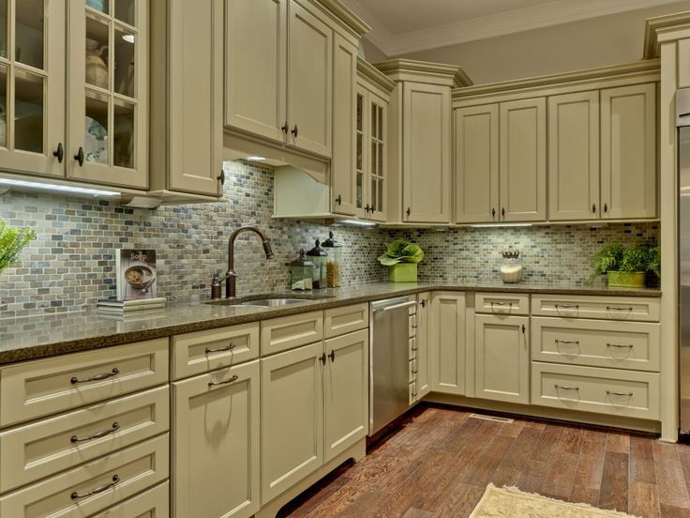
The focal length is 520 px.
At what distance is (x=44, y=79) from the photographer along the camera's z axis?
162 cm

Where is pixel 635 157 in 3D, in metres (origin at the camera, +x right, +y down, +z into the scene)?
(1.99, -0.70, 3.55)

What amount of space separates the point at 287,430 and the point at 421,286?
181 centimetres

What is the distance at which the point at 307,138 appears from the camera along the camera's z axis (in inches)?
111

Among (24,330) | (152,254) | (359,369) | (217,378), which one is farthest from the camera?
(359,369)

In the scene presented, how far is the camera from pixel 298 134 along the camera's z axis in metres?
2.74

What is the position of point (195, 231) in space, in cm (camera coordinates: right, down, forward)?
(-75, -14, 257)

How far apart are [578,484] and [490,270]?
2.05m

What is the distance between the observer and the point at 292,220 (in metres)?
3.36

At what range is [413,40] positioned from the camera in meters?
4.66

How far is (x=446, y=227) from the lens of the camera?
4.32 m

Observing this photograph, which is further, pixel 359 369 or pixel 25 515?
pixel 359 369

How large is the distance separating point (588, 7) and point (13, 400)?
14.7 ft

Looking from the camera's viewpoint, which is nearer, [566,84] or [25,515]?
[25,515]

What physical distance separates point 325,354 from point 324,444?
0.43 metres

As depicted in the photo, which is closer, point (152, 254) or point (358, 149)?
point (152, 254)

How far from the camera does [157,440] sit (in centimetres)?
160

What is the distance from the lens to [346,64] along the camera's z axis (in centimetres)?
319

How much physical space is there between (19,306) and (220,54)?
127 centimetres

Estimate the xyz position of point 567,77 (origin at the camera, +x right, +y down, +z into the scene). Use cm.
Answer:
(161, -131, 374)

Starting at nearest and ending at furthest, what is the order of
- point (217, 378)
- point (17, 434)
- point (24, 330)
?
point (17, 434) → point (24, 330) → point (217, 378)

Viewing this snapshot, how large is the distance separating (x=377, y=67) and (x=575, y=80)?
1.45 meters

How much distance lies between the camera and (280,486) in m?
2.16
